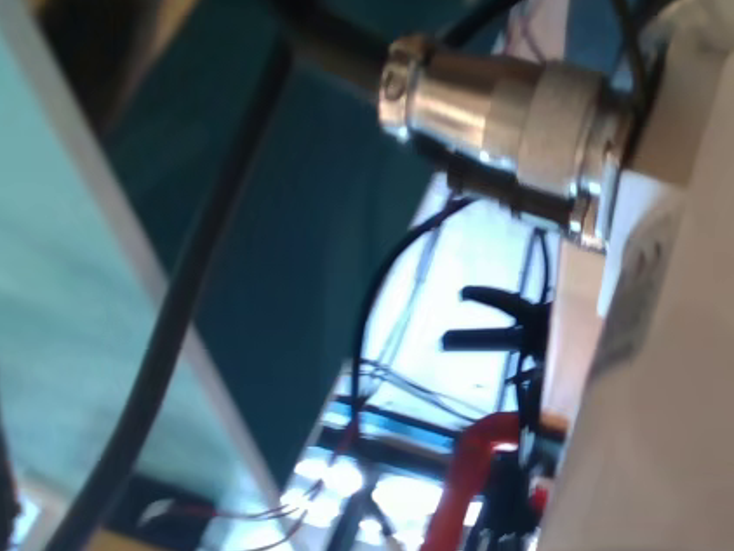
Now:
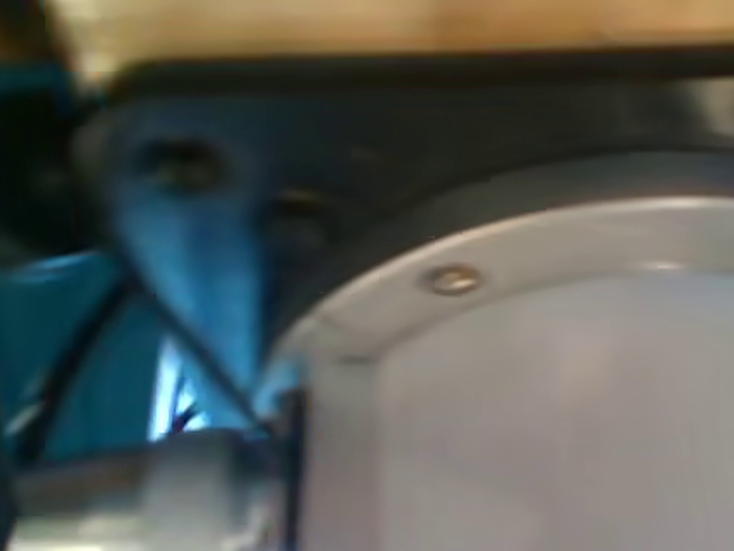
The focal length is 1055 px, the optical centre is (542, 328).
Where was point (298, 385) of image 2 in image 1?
[656, 58]
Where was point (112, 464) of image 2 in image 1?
[514, 68]
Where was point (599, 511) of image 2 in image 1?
out of view
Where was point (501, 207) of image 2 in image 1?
out of view
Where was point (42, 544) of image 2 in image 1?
[452, 109]
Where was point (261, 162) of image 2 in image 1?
out of view
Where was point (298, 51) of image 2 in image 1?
out of view
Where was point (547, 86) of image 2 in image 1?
out of view
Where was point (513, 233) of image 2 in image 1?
out of view
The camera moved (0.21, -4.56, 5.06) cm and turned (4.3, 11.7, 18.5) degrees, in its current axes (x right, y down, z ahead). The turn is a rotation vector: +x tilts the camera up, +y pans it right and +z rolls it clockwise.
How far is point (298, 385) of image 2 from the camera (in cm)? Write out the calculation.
In image 1: (656, 58)
Lens distortion: small
Corrected for the turn = (656, 58) rotated by (-4.3, -11.7, -18.5) degrees = (365, 151)
Disparity in y = 151 - 385 = -234 px
Pixels from centre = 151 - 328 = -177 px
Depth = (focal length * move down - pixels from centre * move ahead) / disparity = (1055 * (-4.56) - (-177) * 5.06) / (-234) = (-4810.8 - (-895.62)) / (-234) = -3915.18 / (-234) = 16.7 cm
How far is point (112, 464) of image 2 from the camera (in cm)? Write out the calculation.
In image 1: (514, 68)
Lens distortion: small
Corrected for the turn = (514, 68) rotated by (-4.3, -11.7, -18.5) degrees = (229, 200)
Disparity in y = 200 - 464 = -264 px
Pixels from centre = 200 - 328 = -128 px
Depth = (focal length * move down - pixels from centre * move ahead) / disparity = (1055 * (-4.56) - (-128) * 5.06) / (-264) = (-4810.8 - (-647.68)) / (-264) = -4163.12 / (-264) = 15.8 cm
